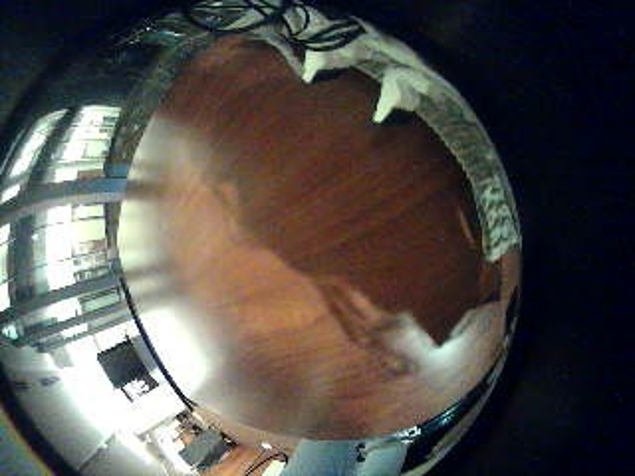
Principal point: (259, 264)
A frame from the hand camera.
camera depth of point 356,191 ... 60 millimetres
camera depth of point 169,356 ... 283 millimetres
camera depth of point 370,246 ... 62 millimetres
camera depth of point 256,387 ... 130 millimetres
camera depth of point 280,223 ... 85 millimetres
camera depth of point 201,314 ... 151 millimetres
